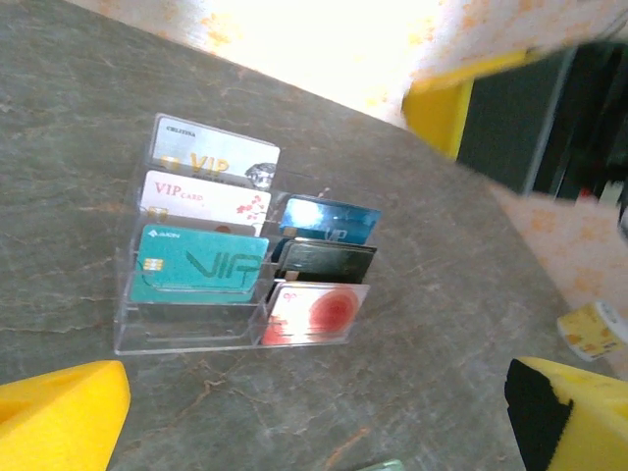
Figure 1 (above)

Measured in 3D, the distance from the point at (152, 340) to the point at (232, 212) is 4.1 in.
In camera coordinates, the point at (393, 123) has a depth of 29.7 in.
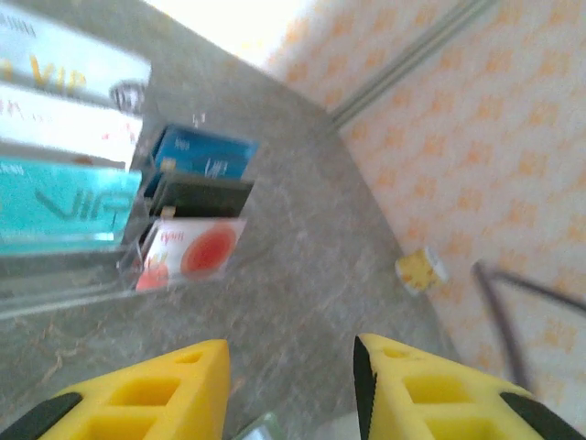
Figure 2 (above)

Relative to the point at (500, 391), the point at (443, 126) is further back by 27.8 in.
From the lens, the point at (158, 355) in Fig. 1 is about 10.3 in away.
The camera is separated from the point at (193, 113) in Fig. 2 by 17.4 in.
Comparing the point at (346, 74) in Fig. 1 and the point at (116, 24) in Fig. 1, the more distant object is the point at (346, 74) in Fig. 1.
